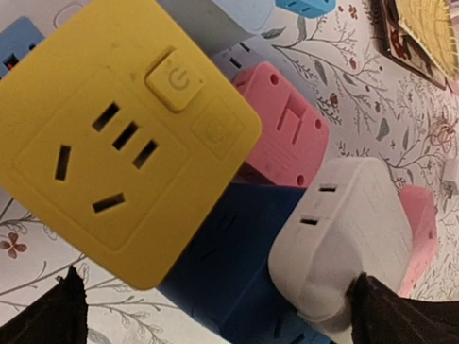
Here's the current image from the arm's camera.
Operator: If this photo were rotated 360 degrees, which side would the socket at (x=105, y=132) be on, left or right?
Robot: left
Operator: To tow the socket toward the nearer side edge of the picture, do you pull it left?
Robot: yes
